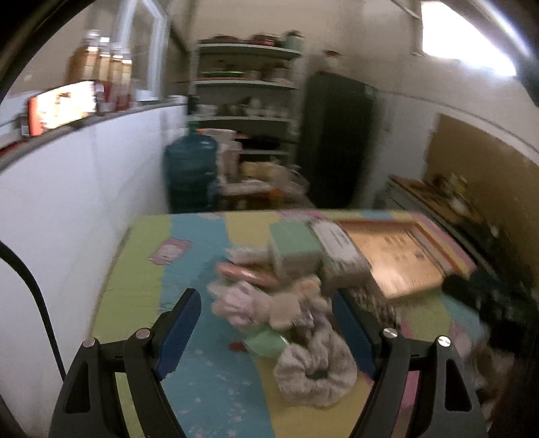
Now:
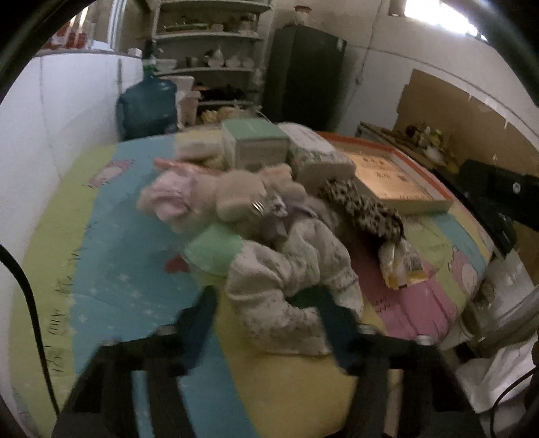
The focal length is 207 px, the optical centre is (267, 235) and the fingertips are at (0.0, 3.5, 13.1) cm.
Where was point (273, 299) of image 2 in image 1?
[299, 377]
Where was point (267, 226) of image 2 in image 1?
[300, 331]
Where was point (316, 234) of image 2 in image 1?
[329, 339]
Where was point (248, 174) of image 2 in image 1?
[290, 296]
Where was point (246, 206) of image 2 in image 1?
[289, 325]
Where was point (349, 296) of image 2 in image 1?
[347, 373]
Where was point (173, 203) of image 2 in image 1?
[241, 316]
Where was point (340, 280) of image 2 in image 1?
[341, 365]
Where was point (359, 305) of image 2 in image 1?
[353, 378]
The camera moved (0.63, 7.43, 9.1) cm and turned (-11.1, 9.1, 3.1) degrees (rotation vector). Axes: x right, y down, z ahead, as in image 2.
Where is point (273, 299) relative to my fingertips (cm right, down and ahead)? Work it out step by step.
In image 1: (299, 377)
Lens distortion: too large to triangulate
Estimated depth: about 12.1 cm
Right of the camera: about 0.3 cm
Down from the camera: about 3.9 cm
From the fingertips = (right, down, depth) - fingertips = (0.3, 3.9, 12.1) - (0.0, 3.5, 13.1) = (0.3, 0.4, -1.0) cm
Would the fingertips close on that exact spot? yes
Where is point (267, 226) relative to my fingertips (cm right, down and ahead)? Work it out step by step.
In image 1: (300, 331)
Lens distortion: too large to triangulate
Estimated depth: about 15.9 cm
Right of the camera = (x - centre x) * depth / focal length = (267 - 267) * 15.9 / 207 = 0.0 cm
Down from the camera = (y - centre y) * depth / focal length = (226 - 235) * 15.9 / 207 = -0.7 cm
From the fingertips = (right, down, depth) - fingertips = (0.0, -0.7, 15.9) - (0.0, 3.5, 13.1) = (0.0, -4.2, 2.8) cm
Would the fingertips close on that exact spot? no
